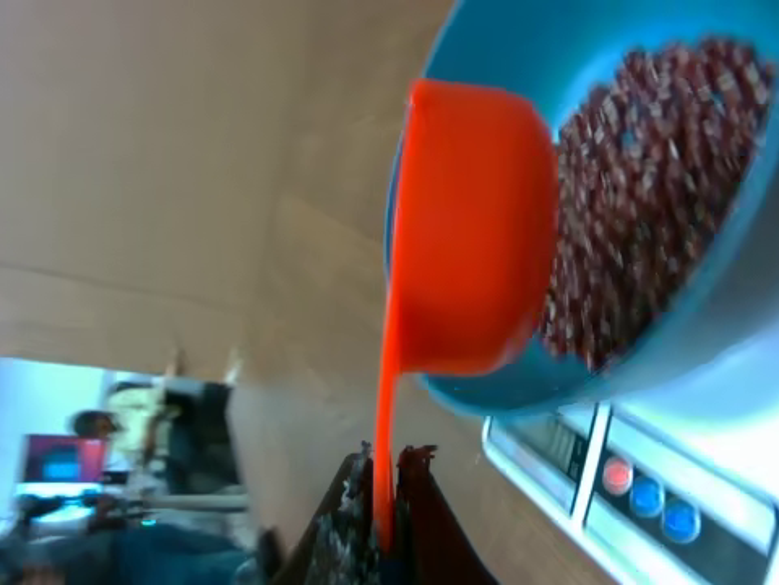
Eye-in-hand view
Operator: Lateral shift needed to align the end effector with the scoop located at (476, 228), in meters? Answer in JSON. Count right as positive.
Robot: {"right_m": 0.013}
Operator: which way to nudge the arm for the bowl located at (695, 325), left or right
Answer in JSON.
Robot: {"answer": "right"}
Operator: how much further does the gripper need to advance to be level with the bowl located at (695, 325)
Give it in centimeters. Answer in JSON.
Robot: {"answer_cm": 2.5}
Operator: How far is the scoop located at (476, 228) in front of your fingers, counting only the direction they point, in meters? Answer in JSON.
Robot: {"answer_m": 0.015}
